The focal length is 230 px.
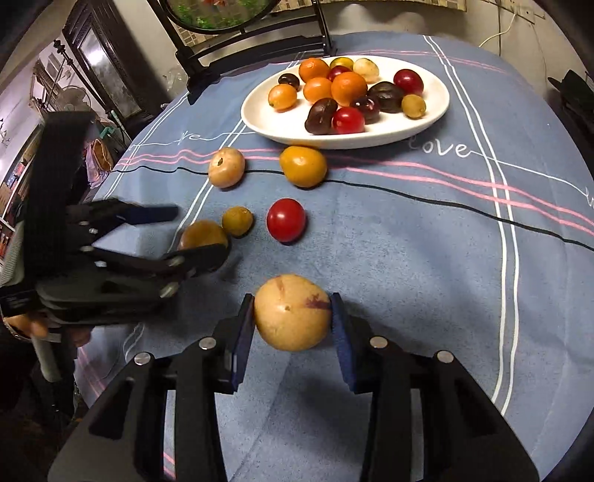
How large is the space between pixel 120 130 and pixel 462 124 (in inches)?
85.23

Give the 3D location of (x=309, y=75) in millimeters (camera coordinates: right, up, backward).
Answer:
(22, 239, -263)

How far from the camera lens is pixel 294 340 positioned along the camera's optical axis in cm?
10.1

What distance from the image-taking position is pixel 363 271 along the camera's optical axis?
15.3 centimetres

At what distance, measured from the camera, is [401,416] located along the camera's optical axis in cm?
4.1

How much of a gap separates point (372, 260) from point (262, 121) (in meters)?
0.208

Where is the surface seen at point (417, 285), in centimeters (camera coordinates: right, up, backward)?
(8.3, -2.9, -13.5)

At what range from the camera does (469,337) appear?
0.106m

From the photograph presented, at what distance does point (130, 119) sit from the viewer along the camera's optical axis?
1261 mm

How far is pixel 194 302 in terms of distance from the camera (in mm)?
182

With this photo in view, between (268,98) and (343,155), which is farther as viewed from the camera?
(268,98)

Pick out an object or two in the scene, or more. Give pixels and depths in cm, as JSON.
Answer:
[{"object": "pale fruit", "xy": [292, 317], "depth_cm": 10.0}, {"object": "plate", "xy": [438, 108], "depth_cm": 16.5}, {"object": "cloth", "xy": [390, 260], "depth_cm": 14.9}]

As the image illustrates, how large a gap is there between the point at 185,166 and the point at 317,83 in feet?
0.684

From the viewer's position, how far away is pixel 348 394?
117 millimetres

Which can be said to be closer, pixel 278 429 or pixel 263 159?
pixel 278 429

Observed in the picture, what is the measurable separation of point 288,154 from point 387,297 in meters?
0.140

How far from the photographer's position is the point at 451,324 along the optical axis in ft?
0.377

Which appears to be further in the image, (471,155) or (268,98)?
(268,98)
